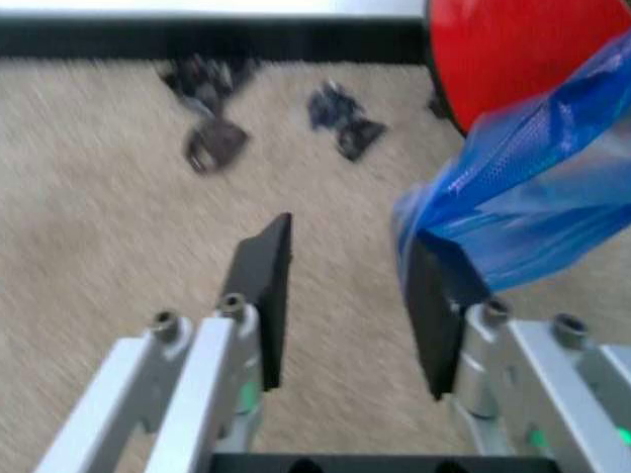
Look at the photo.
nearer to lens (the point at (317, 78) / the point at (226, 197)) = the point at (226, 197)
nearer to lens (the point at (331, 21) / the point at (368, 304)) = the point at (368, 304)
nearer to lens (the point at (374, 353) / the point at (378, 162)) = the point at (374, 353)
camera range to the point at (26, 267) = 29.4 centimetres
distance between the point at (378, 162) and the point at (374, 353) = 17.6 centimetres
